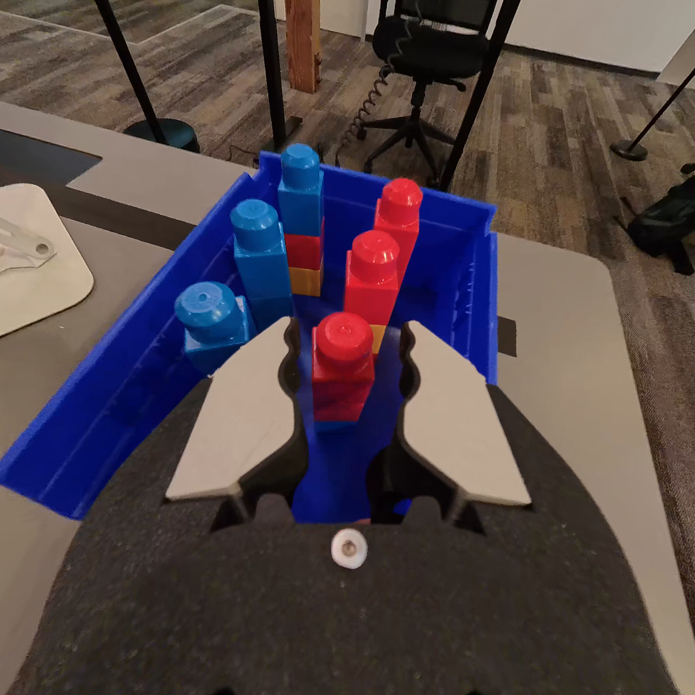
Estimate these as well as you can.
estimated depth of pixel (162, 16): 270.8 centimetres
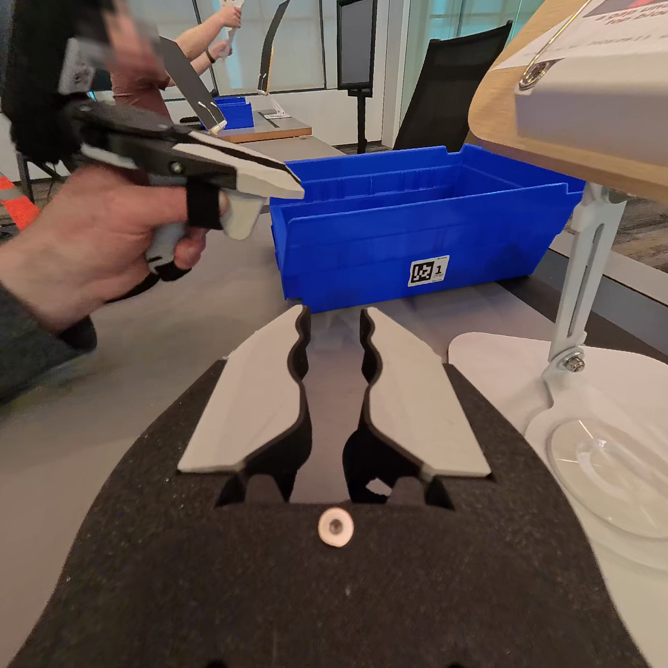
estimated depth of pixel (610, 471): 15.5 centimetres
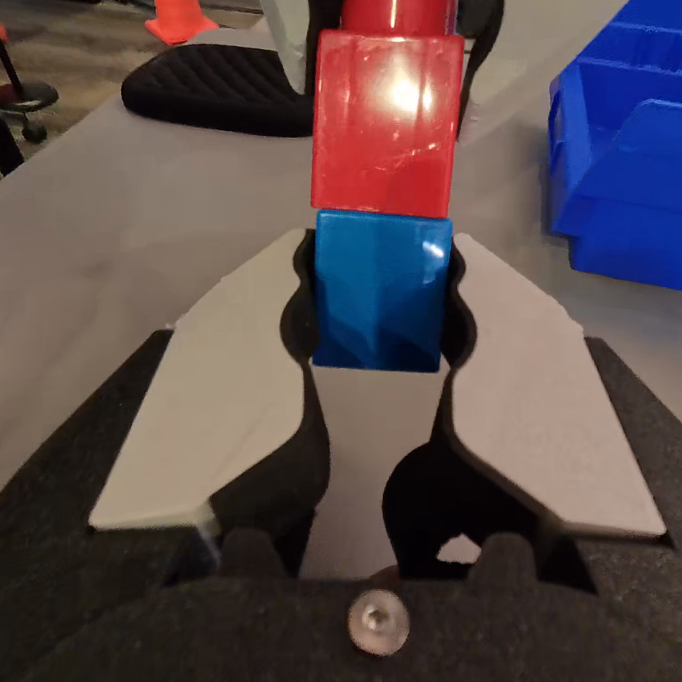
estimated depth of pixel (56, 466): 7.3 centimetres
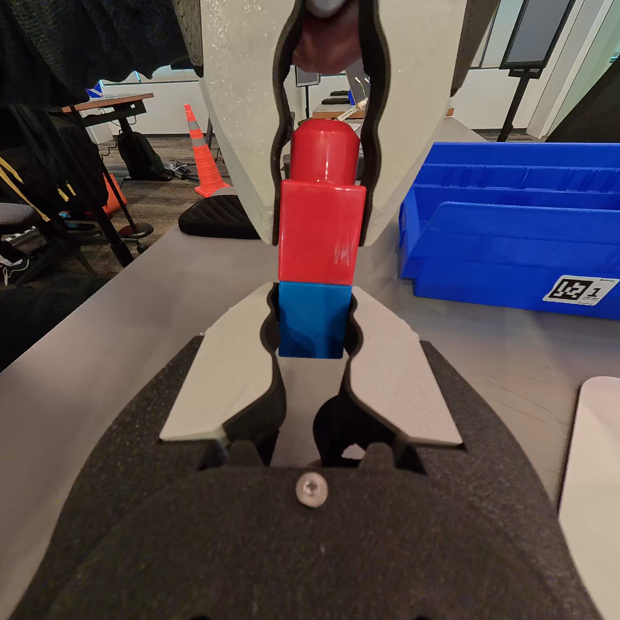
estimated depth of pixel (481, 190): 35.2 centimetres
